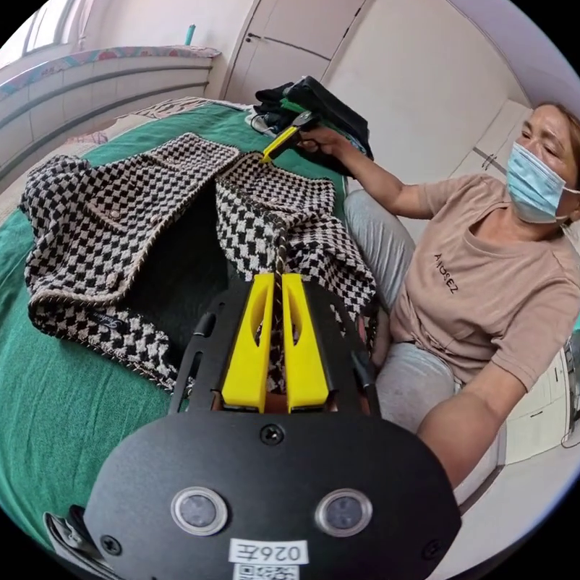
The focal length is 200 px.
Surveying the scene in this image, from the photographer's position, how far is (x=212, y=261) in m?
0.327

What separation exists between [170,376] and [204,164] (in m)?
0.519

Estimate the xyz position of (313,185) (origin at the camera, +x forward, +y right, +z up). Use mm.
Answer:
(609, 80, 339)

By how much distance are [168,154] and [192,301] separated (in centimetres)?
45.4

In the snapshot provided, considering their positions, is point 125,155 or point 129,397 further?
point 125,155

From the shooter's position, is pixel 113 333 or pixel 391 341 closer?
pixel 113 333

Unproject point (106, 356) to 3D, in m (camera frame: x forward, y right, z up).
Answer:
(0.200, -0.247, -0.096)

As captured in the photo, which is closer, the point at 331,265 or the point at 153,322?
the point at 153,322

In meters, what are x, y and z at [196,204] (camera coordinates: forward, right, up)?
(0.382, -0.200, 0.182)

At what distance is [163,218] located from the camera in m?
0.309

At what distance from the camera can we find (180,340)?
0.252 meters

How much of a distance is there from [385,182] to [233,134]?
624mm

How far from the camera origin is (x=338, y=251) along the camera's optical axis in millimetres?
399

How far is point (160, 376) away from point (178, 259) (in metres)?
0.187

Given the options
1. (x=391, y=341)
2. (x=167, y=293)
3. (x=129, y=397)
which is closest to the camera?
(x=129, y=397)

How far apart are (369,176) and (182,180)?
52.7 centimetres

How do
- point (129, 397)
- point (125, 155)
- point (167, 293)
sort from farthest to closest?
point (125, 155)
point (167, 293)
point (129, 397)

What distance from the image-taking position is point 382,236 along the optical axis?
590 mm

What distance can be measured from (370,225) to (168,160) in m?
0.619

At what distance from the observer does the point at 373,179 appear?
54.1cm

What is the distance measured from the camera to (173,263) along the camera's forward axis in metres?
0.298

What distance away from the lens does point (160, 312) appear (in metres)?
0.259

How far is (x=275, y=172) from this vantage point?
1.934 feet
